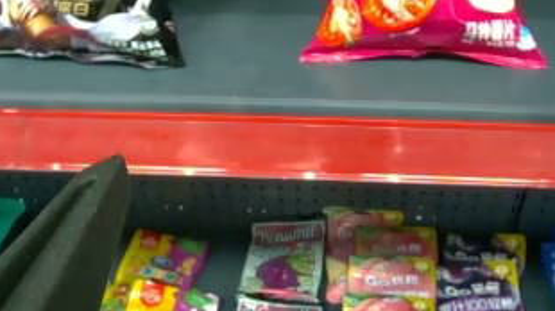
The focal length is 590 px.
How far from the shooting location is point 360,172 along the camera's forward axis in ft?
1.23

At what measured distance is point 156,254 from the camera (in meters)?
0.82

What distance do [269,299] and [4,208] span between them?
45.5 cm

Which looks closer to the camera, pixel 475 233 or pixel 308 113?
pixel 308 113

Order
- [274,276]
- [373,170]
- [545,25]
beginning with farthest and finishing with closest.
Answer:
1. [274,276]
2. [545,25]
3. [373,170]

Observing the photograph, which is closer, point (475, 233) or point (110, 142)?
point (110, 142)

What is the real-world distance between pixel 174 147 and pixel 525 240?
0.60 metres

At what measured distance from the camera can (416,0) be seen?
392 millimetres

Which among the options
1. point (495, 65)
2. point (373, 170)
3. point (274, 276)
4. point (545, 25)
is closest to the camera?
point (373, 170)

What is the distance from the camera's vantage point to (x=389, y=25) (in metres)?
0.40

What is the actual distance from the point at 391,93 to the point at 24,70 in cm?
25.8

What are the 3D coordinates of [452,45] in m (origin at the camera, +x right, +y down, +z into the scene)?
(0.122, -0.076, 0.410)

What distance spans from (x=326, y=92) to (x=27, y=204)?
689mm

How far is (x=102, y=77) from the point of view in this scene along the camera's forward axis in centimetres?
41.8

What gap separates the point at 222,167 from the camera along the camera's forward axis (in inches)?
15.00

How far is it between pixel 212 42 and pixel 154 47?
0.186 feet

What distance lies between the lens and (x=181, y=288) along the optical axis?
30.50 inches

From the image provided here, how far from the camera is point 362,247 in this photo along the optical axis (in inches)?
31.21

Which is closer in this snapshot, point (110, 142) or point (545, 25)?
point (110, 142)

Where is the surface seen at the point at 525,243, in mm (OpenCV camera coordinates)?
(346, 123, 792)

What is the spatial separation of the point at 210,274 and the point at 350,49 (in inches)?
18.49

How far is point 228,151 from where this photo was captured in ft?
1.25

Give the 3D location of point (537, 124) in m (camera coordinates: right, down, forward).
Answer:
(0.164, -0.019, 0.361)
